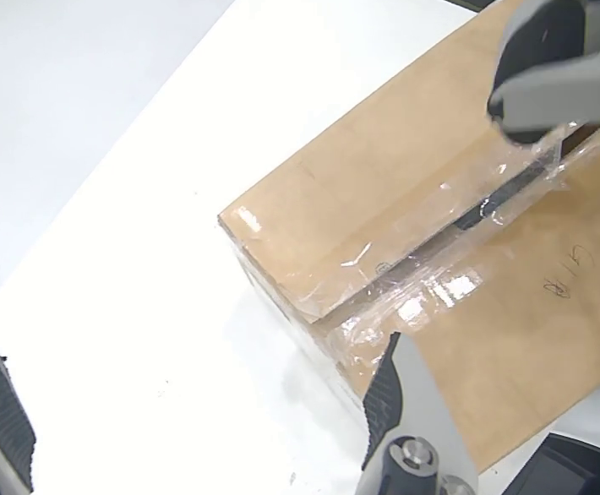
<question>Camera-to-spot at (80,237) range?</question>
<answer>493mm.</answer>
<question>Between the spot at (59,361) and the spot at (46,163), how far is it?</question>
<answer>1123mm.</answer>
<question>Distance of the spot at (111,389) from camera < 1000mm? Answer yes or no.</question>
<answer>Yes.</answer>
